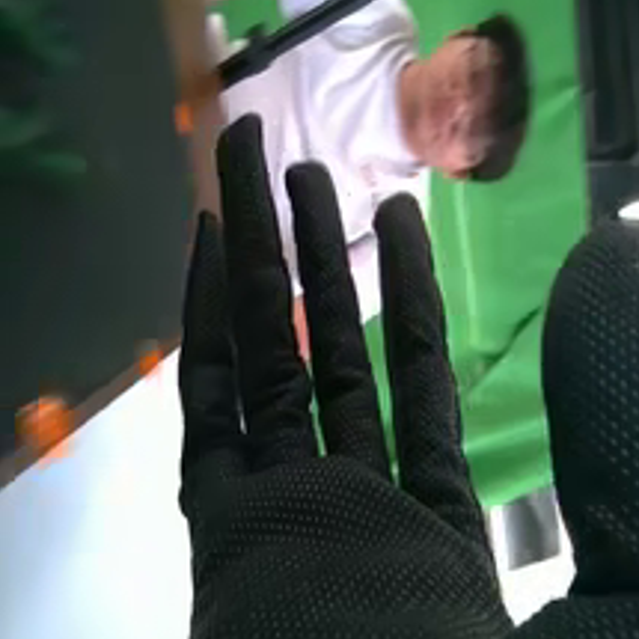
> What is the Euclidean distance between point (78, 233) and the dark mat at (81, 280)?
1.7 cm
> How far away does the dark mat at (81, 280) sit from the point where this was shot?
20.6 cm
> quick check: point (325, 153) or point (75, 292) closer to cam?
point (75, 292)
